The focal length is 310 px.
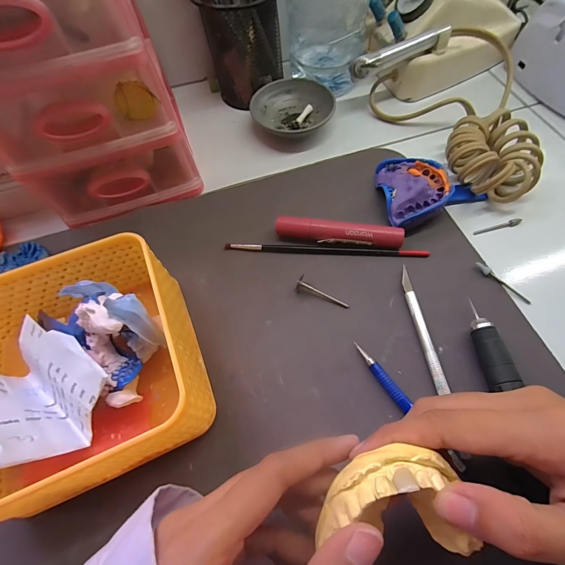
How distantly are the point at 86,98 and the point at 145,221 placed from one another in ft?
0.330

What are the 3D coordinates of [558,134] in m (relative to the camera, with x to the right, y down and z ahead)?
(0.298, -0.158, 0.315)

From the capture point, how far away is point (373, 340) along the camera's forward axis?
22.3 centimetres

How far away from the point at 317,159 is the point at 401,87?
0.443 ft

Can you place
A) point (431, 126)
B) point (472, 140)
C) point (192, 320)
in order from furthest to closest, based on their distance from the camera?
point (431, 126), point (472, 140), point (192, 320)

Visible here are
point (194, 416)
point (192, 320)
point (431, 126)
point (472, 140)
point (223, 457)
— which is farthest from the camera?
point (431, 126)

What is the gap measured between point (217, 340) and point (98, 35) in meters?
0.217

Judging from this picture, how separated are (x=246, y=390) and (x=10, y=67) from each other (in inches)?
9.53

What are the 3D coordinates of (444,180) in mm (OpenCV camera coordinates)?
(143, -89, 264)

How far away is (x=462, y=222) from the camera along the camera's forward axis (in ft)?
0.885

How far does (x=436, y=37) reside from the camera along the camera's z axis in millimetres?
312

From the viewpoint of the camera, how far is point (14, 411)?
18.3 cm

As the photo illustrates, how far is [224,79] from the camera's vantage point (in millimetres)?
362

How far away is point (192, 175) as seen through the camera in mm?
310

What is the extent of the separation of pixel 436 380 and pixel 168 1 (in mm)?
452

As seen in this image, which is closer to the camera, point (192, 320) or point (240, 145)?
point (192, 320)

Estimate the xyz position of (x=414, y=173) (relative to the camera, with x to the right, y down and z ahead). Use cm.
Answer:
(11.6, -9.4, 26.4)

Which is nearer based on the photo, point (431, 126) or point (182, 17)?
point (431, 126)

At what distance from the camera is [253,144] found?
1.133ft

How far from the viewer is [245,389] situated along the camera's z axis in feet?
0.705

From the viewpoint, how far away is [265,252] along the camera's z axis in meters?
0.268

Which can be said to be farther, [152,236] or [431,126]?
[431,126]

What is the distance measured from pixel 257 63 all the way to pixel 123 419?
1.193ft
